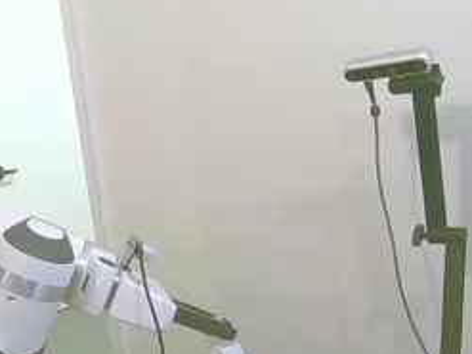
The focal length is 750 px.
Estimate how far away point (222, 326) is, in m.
0.977
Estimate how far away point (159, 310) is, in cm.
88.4
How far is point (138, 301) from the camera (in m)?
0.883
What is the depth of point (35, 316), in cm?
84.6
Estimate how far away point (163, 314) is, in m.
0.885
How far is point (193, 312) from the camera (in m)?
0.962
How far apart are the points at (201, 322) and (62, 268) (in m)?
0.219
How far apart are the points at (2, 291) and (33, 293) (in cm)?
3.4
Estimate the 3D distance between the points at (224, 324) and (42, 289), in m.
0.261
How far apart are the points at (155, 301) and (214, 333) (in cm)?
12.9
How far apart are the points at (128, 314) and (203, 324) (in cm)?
12.7
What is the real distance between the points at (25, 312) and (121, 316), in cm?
11.5
